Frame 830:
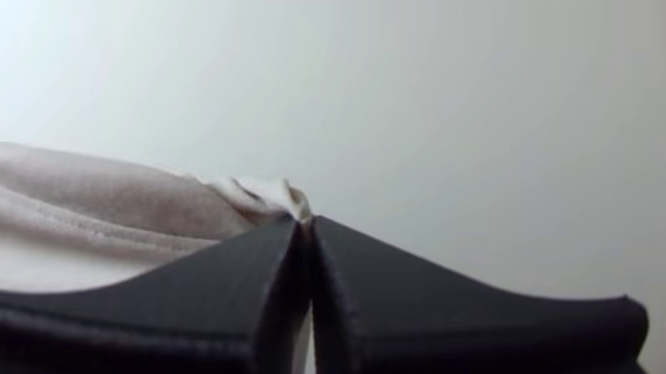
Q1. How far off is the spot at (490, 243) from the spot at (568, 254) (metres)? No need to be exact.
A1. Roughly 0.13 m

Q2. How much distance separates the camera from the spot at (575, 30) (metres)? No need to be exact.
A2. Roughly 0.62 m

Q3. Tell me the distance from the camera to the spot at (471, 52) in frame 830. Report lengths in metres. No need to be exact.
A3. Roughly 0.65 m

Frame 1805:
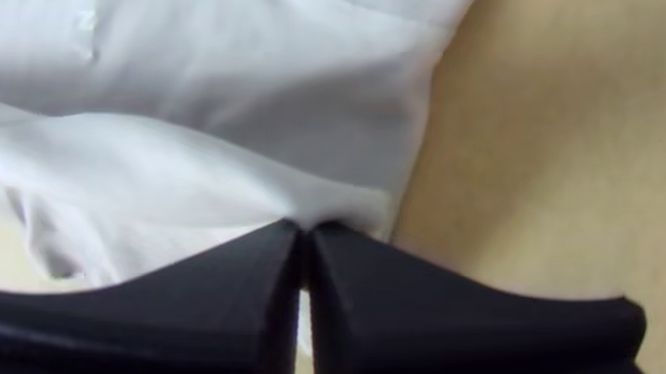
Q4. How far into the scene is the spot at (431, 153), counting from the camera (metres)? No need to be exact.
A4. Roughly 0.18 m

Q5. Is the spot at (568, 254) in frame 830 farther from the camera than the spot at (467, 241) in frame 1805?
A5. Yes

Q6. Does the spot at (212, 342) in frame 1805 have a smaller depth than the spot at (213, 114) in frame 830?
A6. Yes

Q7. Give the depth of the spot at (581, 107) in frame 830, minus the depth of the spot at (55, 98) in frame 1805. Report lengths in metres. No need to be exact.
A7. 0.44 m

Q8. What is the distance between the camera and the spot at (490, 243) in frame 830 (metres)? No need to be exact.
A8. Roughly 0.69 m

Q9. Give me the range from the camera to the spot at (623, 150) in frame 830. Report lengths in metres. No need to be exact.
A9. Roughly 0.63 m

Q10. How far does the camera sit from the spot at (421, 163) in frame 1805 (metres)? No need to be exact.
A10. Roughly 0.18 m

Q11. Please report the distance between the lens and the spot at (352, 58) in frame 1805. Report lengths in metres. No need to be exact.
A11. Roughly 0.17 m

